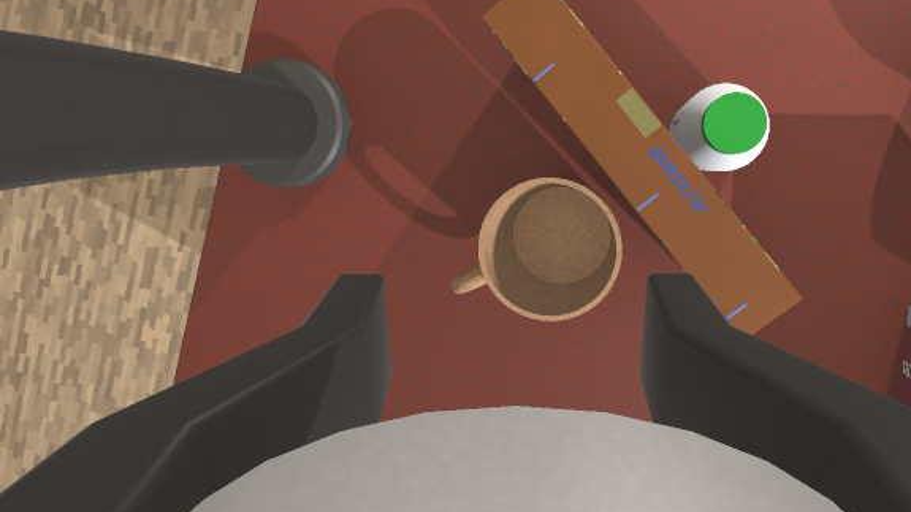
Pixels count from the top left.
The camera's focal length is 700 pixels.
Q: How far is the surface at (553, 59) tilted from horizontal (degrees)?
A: 0
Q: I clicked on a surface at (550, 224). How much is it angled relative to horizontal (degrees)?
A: 0
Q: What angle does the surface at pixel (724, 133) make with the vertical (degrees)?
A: 90
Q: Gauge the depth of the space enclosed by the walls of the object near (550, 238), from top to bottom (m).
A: 0.087
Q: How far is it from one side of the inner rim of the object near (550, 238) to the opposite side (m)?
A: 0.076
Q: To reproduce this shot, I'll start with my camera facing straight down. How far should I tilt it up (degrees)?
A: 15
